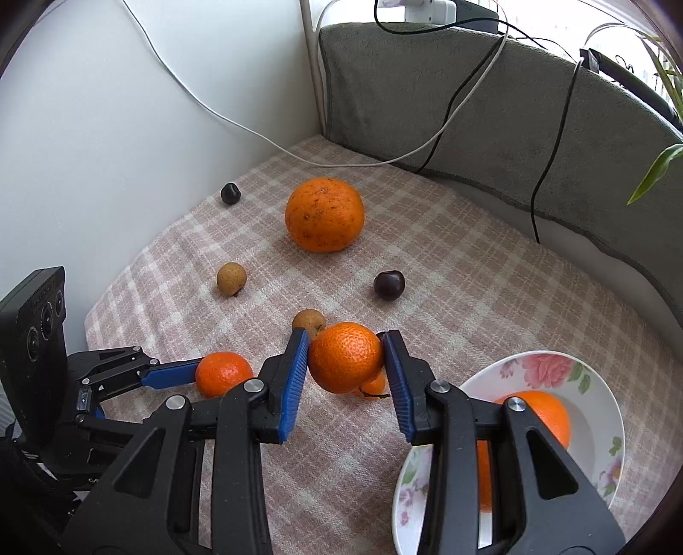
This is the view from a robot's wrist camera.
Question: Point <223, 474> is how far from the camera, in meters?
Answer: Around 0.043m.

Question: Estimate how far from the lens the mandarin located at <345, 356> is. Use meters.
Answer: The camera is 0.109m from the mandarin located at <345, 356>.

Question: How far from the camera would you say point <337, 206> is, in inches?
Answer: 8.4in from the camera.

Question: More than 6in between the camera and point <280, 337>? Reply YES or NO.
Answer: YES

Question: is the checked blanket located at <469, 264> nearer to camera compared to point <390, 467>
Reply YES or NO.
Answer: NO

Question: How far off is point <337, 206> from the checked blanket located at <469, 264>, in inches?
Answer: approx 5.1in

